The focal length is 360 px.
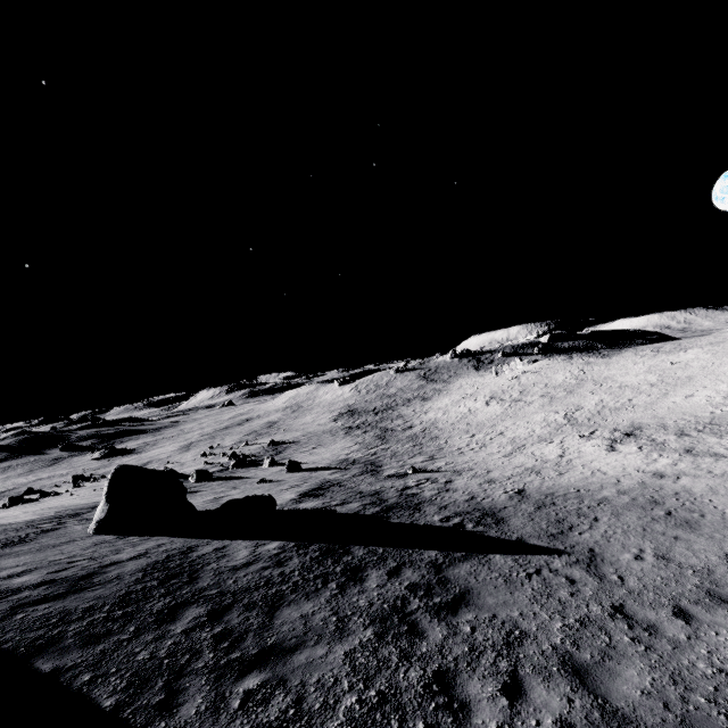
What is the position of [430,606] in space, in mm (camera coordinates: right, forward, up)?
(1410, 7711, -5145)

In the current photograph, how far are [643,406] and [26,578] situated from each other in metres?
39.3

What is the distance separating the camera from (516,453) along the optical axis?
27188 millimetres

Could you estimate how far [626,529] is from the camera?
36.1ft

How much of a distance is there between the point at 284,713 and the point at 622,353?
2583 inches

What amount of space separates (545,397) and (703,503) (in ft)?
121

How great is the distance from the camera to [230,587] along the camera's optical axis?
8.91m

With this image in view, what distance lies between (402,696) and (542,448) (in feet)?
81.4

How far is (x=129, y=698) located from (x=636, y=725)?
717 centimetres

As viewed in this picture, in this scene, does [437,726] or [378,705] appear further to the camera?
[378,705]

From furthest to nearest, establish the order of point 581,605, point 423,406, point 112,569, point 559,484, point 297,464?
point 423,406, point 297,464, point 559,484, point 112,569, point 581,605

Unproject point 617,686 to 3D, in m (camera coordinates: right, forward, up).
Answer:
(3.77, 5.42, -4.80)

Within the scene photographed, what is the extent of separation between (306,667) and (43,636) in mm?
5263

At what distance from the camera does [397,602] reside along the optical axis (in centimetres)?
794

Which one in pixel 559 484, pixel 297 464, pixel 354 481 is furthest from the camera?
pixel 297 464

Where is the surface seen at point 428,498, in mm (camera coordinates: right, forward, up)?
(2894, 16391, -6070)

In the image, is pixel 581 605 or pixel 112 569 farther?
pixel 112 569

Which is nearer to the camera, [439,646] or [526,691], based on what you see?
[526,691]

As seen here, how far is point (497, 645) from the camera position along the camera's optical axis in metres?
6.43

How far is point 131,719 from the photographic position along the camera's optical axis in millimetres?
5137

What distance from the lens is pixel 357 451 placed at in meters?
41.6

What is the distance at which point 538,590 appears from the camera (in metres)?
8.13

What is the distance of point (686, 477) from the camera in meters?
14.9
